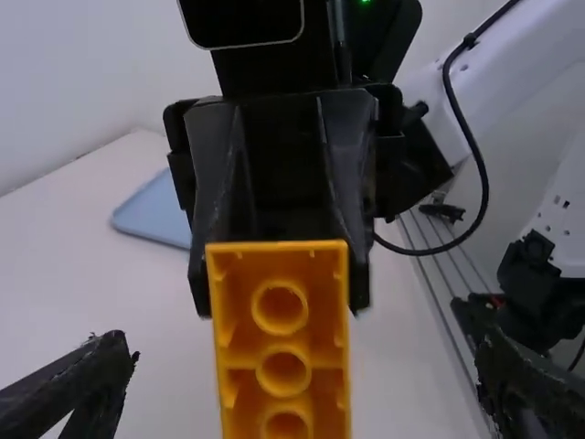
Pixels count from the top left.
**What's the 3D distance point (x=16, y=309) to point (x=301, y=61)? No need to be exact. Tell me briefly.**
approx 39 cm

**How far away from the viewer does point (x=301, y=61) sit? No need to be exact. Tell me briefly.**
Point (x=301, y=61) sits about 14 cm away.

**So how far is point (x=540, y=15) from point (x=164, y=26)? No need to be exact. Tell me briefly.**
Approximately 77 cm.

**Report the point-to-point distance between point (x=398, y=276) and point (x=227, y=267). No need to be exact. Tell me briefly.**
I get 60 cm.

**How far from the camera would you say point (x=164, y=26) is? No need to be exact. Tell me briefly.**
It's 77 cm away.

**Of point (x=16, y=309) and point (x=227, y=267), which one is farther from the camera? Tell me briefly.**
point (x=16, y=309)

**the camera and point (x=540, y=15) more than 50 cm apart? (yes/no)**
No

